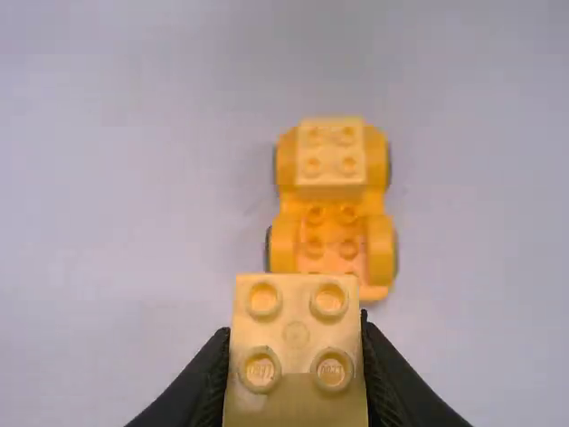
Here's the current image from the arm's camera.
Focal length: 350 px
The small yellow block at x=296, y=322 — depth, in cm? 8.7 cm
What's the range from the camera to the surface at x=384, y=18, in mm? 253 mm
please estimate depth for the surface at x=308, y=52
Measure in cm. 24.8 cm
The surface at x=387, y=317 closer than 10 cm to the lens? Nope
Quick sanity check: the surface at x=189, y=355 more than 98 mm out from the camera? Yep
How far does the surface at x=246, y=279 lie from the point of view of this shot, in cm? 9.2 cm
